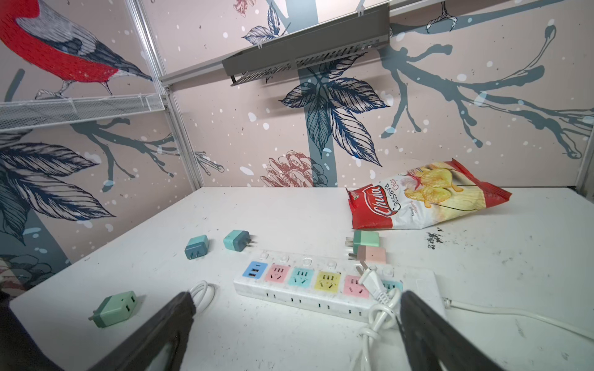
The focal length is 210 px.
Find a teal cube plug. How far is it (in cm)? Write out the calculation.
Pixel: (114, 311)
Opposite edges: (108, 297), (117, 322)
Size in the image = √((117 - 108)² + (322 - 297)²) = 27 px
Actual size ≈ 4.5 cm
Depth = focal length × actual size / size in the image = 210 × 4.5 / 27 = 35.0 cm
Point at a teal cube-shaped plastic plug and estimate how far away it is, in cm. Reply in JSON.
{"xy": [196, 249], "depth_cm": 46.1}
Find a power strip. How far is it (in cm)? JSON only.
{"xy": [310, 282], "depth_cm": 31.3}
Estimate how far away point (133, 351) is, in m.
0.062
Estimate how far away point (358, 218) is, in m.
0.459
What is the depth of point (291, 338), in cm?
27.6
